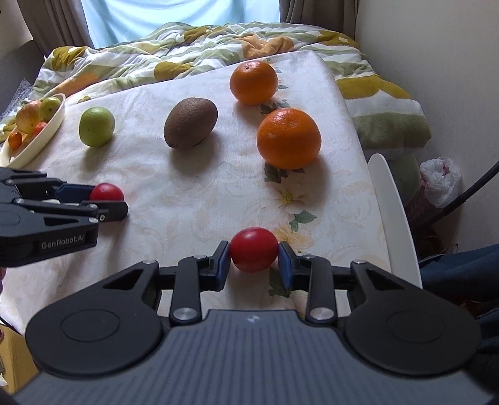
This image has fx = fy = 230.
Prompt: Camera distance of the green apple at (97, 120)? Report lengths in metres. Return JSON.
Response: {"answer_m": 0.225}

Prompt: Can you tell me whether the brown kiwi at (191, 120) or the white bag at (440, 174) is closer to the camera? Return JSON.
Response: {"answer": "brown kiwi"}

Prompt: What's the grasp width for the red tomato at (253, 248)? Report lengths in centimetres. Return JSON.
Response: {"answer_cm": 2.8}

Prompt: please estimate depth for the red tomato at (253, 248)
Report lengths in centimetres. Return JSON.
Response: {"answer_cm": 12.8}

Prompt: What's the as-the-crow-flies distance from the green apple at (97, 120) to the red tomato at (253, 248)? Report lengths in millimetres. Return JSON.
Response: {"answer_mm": 240}

